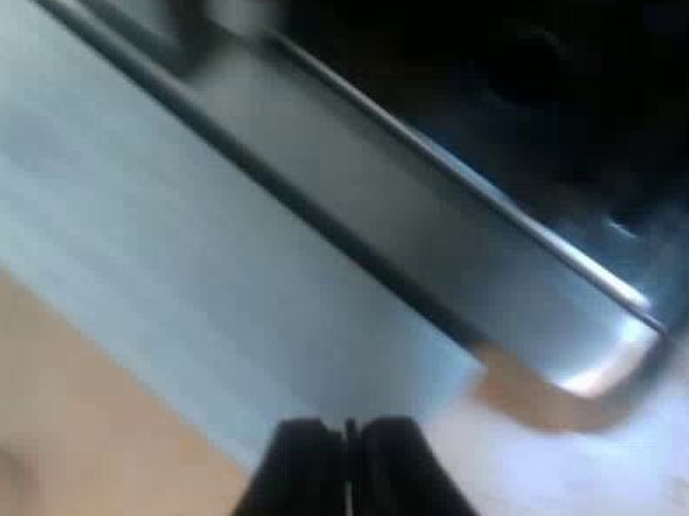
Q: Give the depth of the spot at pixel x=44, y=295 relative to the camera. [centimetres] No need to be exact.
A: Approximately 23 cm.
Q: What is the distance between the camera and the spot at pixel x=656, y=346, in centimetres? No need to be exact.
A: Approximately 23 cm.
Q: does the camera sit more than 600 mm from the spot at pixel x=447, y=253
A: No.
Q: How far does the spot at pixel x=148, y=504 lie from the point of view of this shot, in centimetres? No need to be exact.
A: Approximately 27 cm.
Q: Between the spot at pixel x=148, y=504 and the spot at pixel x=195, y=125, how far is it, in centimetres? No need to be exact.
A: Approximately 10 cm.
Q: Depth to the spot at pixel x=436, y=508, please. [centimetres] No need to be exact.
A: Approximately 9 cm.
